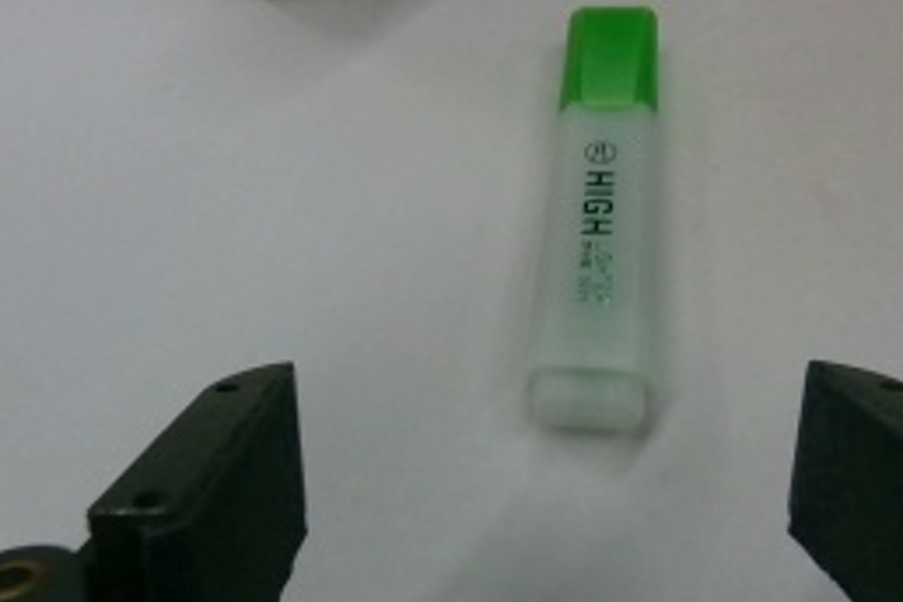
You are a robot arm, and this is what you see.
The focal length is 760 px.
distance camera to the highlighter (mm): 169
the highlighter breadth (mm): 25
